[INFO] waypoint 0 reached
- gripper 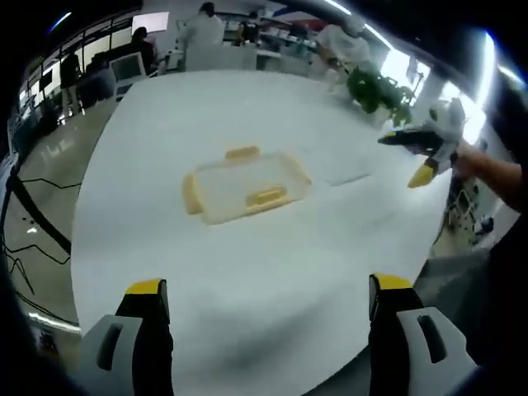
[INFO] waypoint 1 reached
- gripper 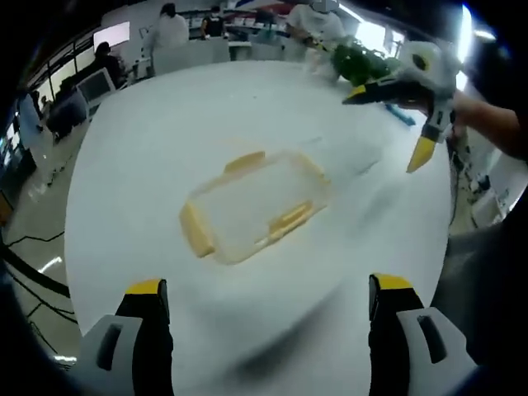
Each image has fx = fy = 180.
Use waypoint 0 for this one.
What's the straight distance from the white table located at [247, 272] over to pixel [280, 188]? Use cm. 12 cm
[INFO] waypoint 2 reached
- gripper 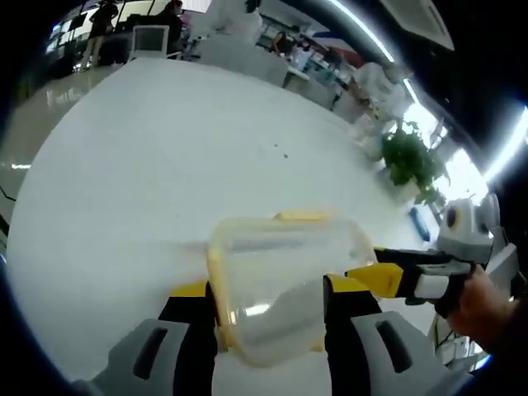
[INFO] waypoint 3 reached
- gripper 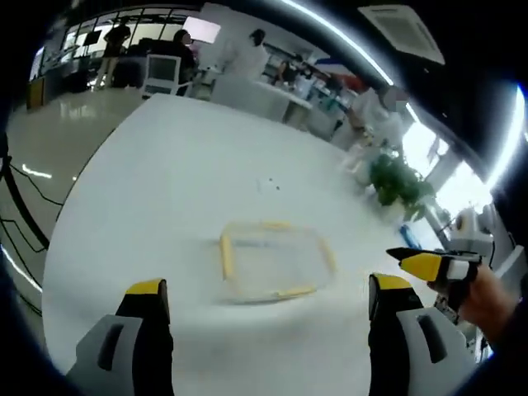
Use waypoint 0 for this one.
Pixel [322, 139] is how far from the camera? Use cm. 43 cm
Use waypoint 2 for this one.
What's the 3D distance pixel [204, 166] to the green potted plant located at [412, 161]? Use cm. 68 cm
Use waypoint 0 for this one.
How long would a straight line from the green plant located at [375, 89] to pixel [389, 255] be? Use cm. 71 cm
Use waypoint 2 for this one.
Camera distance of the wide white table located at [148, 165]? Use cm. 19 cm
